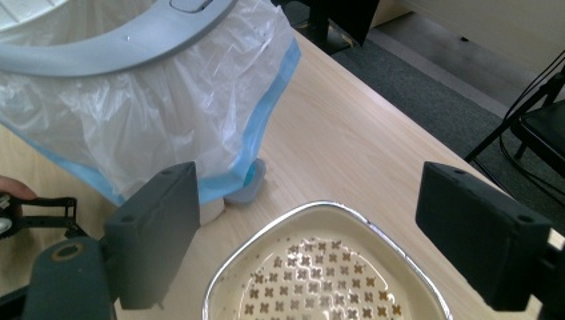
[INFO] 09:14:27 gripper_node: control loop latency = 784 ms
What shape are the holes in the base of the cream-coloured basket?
The holes are shaped like small crosses.
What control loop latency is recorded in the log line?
784 ms
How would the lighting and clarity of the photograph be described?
Indoor lighting, slightly soft image
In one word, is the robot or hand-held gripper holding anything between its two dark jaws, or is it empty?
Empty
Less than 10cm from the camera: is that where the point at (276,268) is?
no
